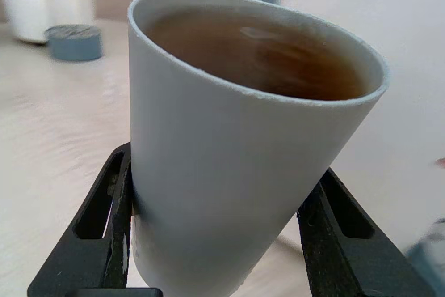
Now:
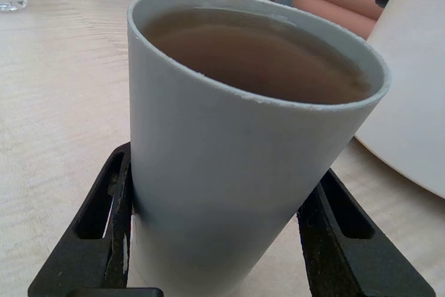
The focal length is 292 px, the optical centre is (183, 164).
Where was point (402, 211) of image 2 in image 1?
[272, 262]
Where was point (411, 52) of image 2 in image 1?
hidden
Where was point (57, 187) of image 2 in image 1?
[7, 282]
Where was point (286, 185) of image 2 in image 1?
on the gripper
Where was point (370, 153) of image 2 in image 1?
hidden
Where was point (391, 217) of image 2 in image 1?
[262, 268]
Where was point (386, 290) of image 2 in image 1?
on the gripper
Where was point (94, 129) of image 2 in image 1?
[38, 225]
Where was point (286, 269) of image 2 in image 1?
out of view
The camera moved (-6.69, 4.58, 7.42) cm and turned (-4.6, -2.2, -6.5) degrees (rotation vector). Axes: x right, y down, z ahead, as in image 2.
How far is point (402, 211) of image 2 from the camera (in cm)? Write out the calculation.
Same point in image 1: (272, 262)
Lens distortion: small
With the camera's turn undone = (272, 262) rotated by (4.6, 2.2, 6.5) degrees = (272, 247)
Shift in x = 272 - 402 = -130 px
Pixels from centre = 272 - 183 = 89 px
Depth = (focal length * move right - pixels from centre * move ahead) / shift = (292 * (-6.69) - 89 * 7.42) / (-130) = (-1953.48 - 660.38) / (-130) = -2613.86 / (-130) = 20.1 cm
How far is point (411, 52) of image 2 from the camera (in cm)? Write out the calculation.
Same point in image 1: hidden, so can't triangulate
Depth ~ 19.1 cm
